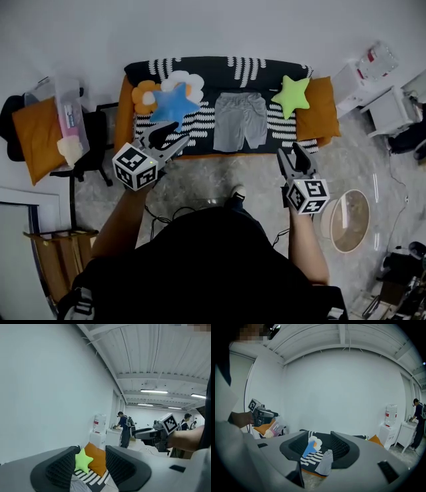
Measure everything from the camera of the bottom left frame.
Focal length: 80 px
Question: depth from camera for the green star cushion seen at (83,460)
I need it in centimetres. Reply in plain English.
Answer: The range from the camera to the green star cushion seen at (83,460) is 98.2 centimetres.

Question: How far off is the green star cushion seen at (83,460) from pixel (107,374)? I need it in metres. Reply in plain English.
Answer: Pixel (107,374) and the green star cushion seen at (83,460) are 2.556 metres apart.

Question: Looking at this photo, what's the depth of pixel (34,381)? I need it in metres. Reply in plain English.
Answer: The camera is separated from pixel (34,381) by 0.567 metres.

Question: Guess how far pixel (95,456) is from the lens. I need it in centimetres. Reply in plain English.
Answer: Relative to the camera, pixel (95,456) sits at a depth of 109.0 centimetres.

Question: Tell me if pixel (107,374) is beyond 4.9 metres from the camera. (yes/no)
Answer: No

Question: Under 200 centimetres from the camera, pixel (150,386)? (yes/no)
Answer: No

